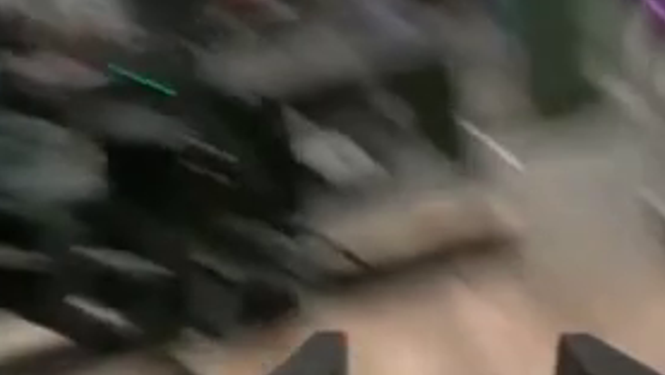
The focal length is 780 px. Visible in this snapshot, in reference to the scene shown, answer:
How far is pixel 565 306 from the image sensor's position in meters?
0.60

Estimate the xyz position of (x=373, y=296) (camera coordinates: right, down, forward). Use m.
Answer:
(0.038, 0.100, 0.709)

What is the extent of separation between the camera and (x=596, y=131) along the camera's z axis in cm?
59.2

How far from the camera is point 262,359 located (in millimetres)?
653

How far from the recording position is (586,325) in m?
0.56

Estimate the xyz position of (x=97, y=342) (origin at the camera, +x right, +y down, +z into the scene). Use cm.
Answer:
(-22.2, 14.7, 74.7)

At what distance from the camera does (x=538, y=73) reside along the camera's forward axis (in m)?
0.62

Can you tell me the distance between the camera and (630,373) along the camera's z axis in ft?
0.29

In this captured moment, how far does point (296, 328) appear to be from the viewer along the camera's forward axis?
27.08 inches

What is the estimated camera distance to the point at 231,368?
65.5cm

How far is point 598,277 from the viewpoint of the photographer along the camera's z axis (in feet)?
2.06

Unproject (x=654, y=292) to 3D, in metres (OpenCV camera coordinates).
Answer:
(0.246, 0.080, 0.578)
